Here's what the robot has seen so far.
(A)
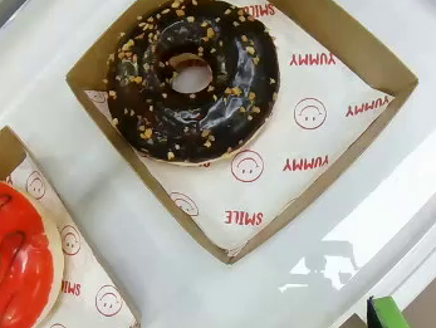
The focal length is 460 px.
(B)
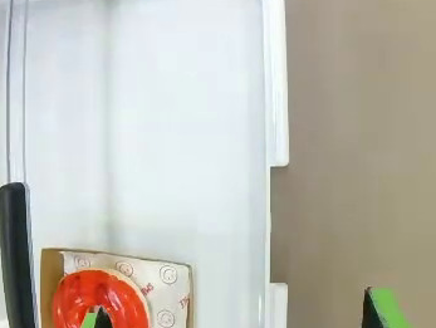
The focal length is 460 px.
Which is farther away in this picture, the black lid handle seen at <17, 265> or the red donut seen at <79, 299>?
The red donut lies farther out.
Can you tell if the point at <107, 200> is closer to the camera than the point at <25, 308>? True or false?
False
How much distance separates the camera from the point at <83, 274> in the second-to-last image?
The point at <83, 274> in the second-to-last image sits about 24.8 cm away.
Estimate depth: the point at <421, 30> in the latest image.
I'd say 37.1 cm.
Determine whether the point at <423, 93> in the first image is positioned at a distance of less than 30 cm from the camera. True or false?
True
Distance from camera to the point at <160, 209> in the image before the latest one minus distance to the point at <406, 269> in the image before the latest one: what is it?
The point at <160, 209> in the image before the latest one sits 4.6 cm further back.
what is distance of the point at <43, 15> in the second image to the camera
About 40.5 cm.
